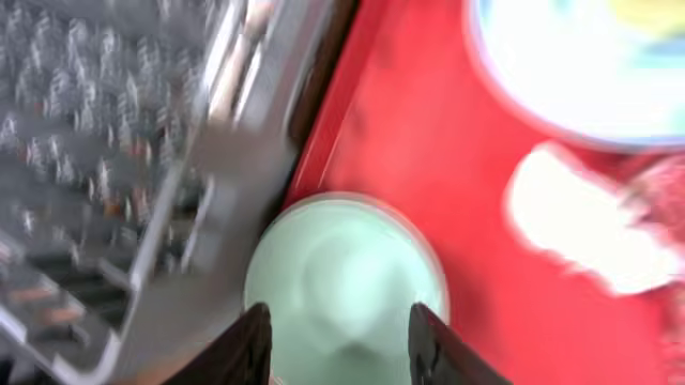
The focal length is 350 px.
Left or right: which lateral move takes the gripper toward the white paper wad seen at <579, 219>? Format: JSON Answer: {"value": "right"}
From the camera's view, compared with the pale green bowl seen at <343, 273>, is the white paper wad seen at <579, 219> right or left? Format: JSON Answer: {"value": "right"}
